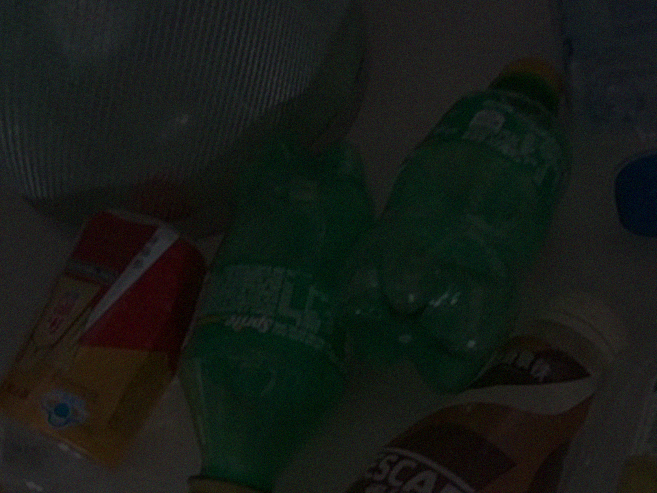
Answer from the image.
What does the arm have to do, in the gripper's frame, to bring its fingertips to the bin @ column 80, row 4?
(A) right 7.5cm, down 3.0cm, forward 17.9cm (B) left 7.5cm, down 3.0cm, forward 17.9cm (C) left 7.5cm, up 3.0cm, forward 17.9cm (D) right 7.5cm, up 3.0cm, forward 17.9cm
C
